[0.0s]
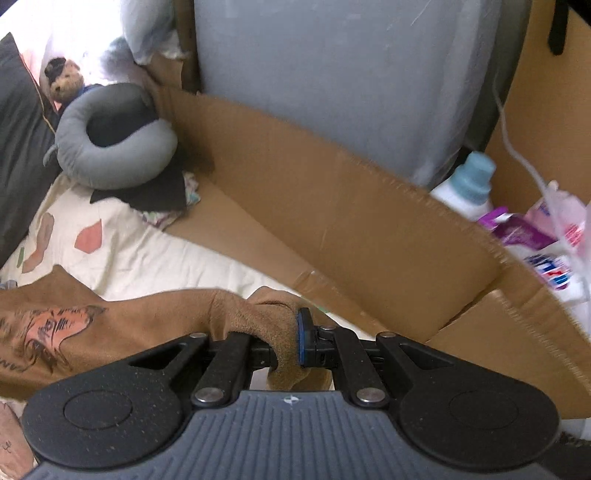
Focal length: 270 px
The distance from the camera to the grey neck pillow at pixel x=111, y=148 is 40.9 centimeters.
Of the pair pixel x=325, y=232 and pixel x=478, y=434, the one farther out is pixel x=325, y=232.
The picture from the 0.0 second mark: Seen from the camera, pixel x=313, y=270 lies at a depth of 44.1 centimeters.
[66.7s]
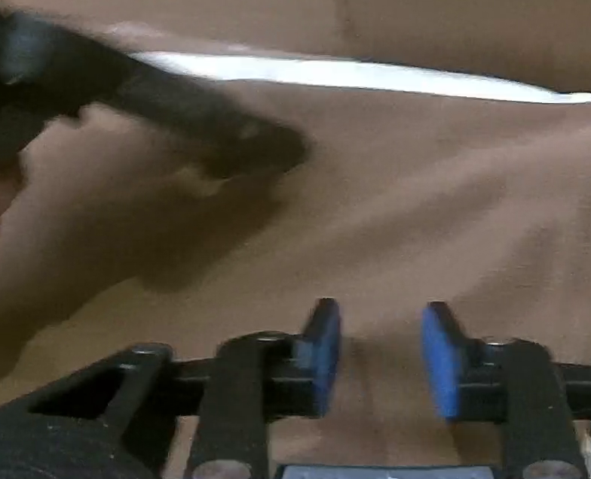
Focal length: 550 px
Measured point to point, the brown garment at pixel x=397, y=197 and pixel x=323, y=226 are 3.0 centimeters apart.
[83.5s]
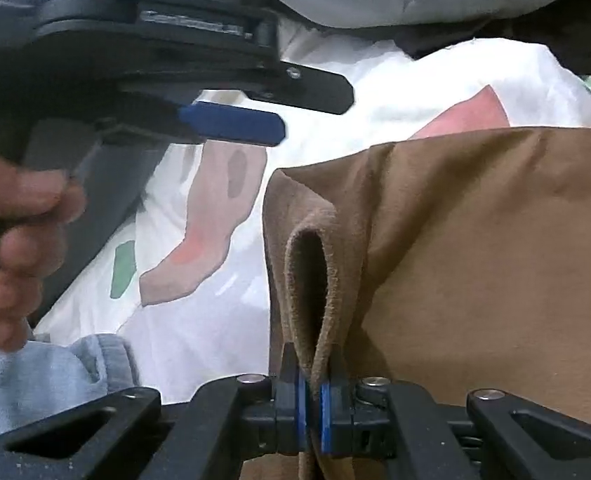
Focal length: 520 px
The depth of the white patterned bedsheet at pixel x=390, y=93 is 30.5 centimeters.
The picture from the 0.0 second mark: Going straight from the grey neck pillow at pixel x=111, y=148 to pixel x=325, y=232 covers 41.6 centimeters.
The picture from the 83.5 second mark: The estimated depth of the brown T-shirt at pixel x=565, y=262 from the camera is 22.9 centimeters.
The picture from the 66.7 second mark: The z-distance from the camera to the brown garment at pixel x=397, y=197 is 21.2 centimeters.
